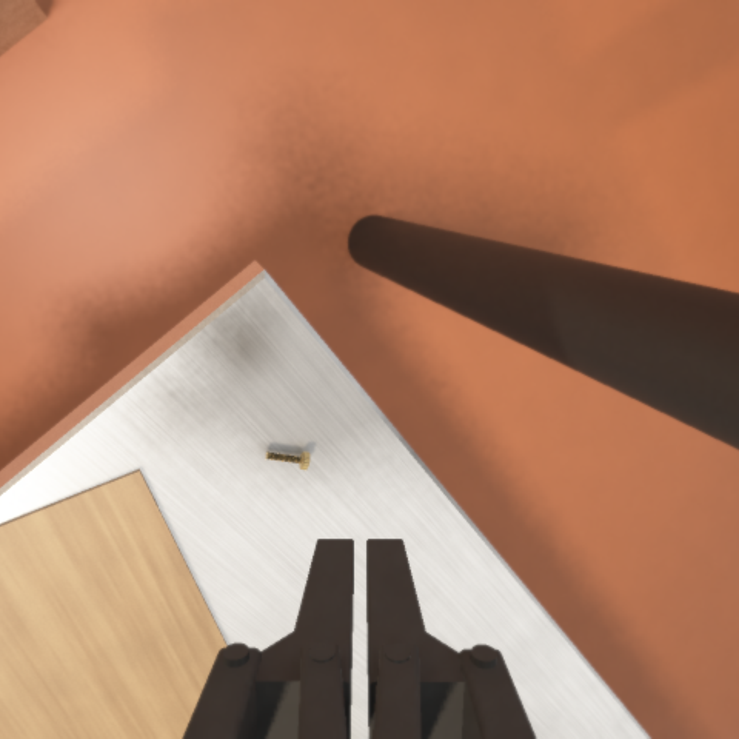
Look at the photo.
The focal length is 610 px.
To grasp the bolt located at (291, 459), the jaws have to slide left.
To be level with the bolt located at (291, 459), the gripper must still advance 86 mm.
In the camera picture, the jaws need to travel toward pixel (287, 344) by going up.
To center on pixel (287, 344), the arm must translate left.
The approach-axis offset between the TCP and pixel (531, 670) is 144 mm.
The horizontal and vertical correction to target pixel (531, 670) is 92 mm to the right and 145 mm down.
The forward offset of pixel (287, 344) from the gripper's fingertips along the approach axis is 86 mm.
